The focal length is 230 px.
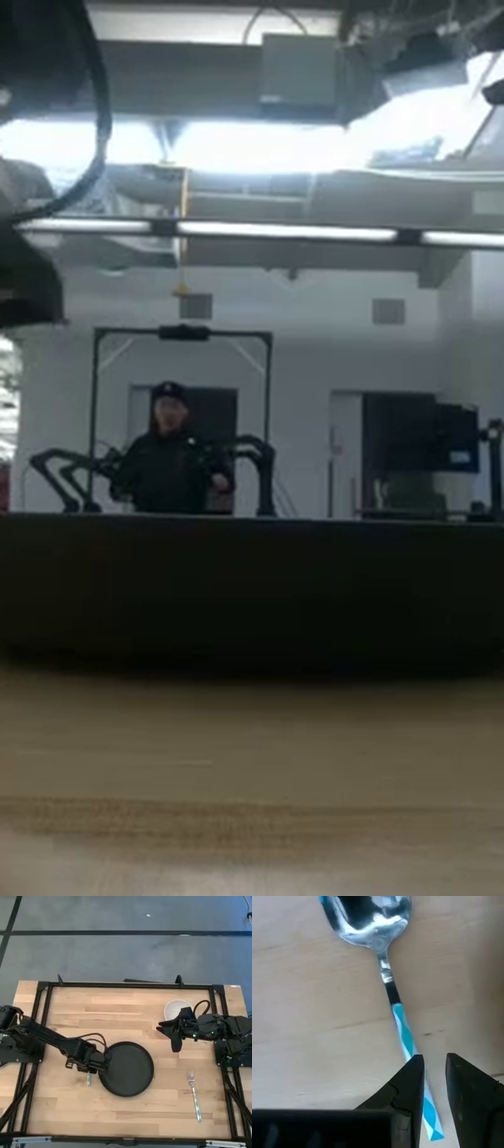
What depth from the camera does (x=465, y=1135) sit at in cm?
7.1

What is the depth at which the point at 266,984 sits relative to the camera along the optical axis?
0.124 meters

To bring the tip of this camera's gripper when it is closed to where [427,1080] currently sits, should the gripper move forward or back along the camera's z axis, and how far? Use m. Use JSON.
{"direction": "forward", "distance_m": 0.034}

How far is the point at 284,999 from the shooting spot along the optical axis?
4.99 inches

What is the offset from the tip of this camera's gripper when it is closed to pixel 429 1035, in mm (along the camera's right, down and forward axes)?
(5, -12, 22)

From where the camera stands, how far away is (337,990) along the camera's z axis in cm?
12.3

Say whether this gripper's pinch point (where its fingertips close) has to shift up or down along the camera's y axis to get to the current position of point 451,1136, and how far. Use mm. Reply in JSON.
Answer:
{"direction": "down", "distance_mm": 63}

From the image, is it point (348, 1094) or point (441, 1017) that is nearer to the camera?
point (441, 1017)

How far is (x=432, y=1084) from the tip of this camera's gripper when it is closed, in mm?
41

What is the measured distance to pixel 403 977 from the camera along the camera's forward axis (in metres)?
0.118

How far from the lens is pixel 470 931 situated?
0.107 metres

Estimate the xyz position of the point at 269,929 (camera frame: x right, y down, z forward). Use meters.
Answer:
(-0.051, -0.044, 0.114)

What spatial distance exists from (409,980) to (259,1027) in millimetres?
86

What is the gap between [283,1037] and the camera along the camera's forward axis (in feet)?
0.443

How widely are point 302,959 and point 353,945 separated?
2.6 cm

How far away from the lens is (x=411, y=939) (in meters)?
0.110

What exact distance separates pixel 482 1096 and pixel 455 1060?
0.031 metres

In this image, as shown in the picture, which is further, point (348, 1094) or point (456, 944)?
point (348, 1094)

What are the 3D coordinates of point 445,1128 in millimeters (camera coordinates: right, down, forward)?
(48, 76, 155)

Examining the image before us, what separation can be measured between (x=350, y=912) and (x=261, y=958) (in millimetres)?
51

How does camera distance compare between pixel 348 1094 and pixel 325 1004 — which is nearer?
pixel 325 1004

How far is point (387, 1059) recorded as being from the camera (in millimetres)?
137

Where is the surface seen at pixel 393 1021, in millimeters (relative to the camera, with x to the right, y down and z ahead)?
(9, -1, 127)

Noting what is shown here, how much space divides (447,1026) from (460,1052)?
0.020m

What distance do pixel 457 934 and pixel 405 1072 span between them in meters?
0.074
